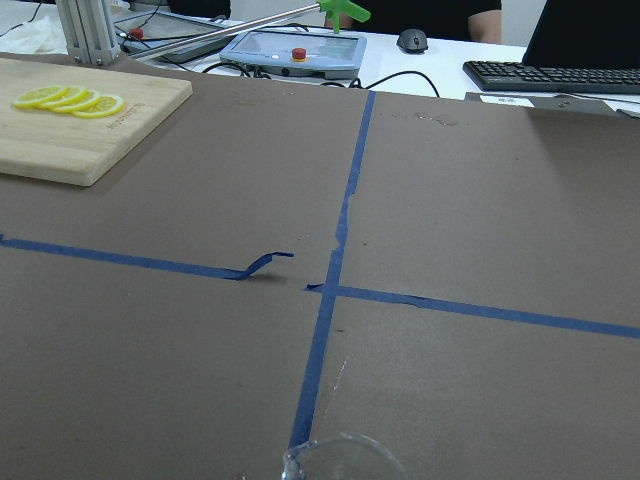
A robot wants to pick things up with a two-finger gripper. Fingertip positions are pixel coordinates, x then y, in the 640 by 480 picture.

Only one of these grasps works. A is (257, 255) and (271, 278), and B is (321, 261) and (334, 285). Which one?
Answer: A

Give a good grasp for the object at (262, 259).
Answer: [[252, 258], [266, 279]]

